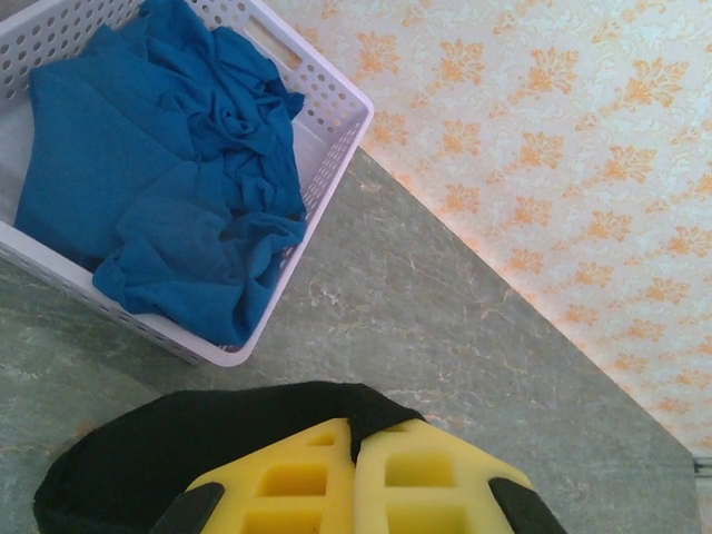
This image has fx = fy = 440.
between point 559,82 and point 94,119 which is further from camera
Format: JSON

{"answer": "point 559,82"}

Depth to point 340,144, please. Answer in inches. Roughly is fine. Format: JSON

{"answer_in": 19}

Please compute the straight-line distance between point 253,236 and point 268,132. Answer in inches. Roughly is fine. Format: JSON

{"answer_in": 5}

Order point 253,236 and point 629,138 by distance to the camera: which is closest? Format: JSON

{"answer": "point 253,236"}

